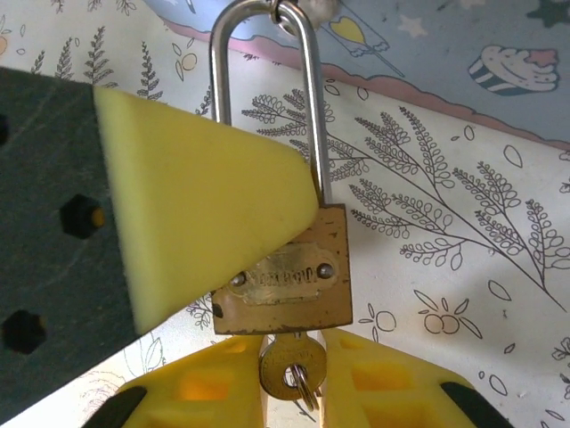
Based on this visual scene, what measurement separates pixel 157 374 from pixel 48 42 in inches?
7.09

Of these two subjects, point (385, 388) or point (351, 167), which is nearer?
point (385, 388)

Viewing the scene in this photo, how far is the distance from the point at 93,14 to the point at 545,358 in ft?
0.713

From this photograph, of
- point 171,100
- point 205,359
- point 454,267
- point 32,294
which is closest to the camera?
point 32,294

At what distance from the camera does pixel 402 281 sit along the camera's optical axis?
9.9 cm

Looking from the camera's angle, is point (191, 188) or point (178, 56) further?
point (178, 56)

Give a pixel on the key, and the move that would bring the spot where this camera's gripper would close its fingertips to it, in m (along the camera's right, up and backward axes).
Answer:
(287, 361), offset (-0.001, 0.003, 0.018)

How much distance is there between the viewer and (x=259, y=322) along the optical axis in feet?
0.230

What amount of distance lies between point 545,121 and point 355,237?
0.058 m

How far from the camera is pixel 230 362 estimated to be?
73mm

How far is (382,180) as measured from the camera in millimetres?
106

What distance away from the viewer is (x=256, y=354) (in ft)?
0.250

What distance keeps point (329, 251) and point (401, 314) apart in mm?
41

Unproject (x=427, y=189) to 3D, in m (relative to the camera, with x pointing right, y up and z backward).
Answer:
(0.041, 0.007, -0.101)

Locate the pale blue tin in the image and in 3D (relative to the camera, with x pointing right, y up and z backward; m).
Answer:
(419,45), at (0.033, 0.043, -0.088)

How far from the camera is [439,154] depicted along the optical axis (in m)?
0.102

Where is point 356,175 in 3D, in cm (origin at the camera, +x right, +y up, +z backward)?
(2.2, 1.2, -10.9)

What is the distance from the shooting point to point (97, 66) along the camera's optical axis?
0.511 feet

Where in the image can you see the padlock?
(283, 281)

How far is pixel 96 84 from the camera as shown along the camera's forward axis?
154 millimetres
